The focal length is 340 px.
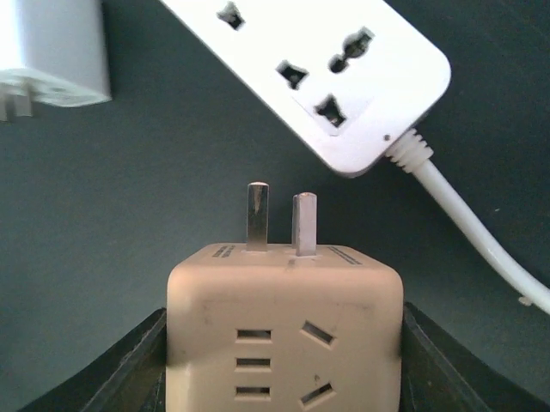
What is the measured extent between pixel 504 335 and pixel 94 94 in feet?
0.672

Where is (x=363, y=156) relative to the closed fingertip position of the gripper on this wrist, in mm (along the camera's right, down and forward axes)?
(28, -50, 16)

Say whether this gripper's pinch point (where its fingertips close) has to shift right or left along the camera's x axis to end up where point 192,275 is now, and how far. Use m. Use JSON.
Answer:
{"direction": "left", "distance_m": 0.022}

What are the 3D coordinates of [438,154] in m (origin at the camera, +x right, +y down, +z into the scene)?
(0.067, -0.021, 0.134)

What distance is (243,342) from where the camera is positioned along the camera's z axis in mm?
79

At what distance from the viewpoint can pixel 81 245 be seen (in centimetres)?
17.5

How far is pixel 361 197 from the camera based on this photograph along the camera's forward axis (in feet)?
0.464

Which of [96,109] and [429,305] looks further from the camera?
[96,109]

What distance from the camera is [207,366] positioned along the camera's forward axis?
0.079 metres

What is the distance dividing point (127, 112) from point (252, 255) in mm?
113

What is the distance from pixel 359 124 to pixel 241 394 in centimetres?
8.7

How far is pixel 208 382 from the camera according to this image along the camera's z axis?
79mm

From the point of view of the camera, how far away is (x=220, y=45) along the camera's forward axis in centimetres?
12.2

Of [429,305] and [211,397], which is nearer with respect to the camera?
[211,397]

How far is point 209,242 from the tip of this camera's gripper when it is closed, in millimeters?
72

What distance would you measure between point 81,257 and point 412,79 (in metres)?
0.174

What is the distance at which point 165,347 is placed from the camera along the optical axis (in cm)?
8.7

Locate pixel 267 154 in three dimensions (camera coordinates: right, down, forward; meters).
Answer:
(-0.002, -0.024, 0.150)

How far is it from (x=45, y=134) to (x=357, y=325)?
0.184m

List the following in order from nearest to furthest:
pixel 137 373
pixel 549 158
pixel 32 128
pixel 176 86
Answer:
pixel 137 373 → pixel 549 158 → pixel 176 86 → pixel 32 128

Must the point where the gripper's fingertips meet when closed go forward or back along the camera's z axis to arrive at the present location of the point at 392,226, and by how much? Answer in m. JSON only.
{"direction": "forward", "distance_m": 0.044}

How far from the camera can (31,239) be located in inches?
7.21

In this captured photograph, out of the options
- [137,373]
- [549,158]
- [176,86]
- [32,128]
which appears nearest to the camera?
[137,373]

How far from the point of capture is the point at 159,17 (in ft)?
0.520

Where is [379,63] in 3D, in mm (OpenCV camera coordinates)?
(35, -47, 108)

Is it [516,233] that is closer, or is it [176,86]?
[516,233]
